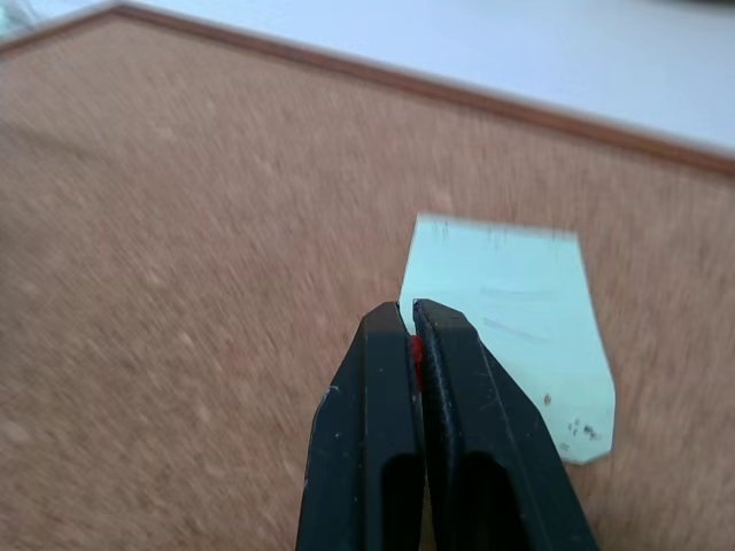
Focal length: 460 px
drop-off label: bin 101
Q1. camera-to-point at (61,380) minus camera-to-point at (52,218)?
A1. Approximately -4.2cm.

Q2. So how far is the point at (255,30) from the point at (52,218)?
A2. Somewhere around 18.2cm.

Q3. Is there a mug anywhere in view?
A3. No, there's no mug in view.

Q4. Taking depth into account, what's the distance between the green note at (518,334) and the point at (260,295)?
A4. It's about 7.0cm.

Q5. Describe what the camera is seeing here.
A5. Dark gripper fingers are in front of a brown, cork-like surface with a wooden edge and a pale green piece of paper on it.

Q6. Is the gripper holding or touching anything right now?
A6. There's a bit of something red between the fingertips, but I can't tell what it is.

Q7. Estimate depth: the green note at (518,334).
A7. 11.5cm or so.

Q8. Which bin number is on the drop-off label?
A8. Bin 101

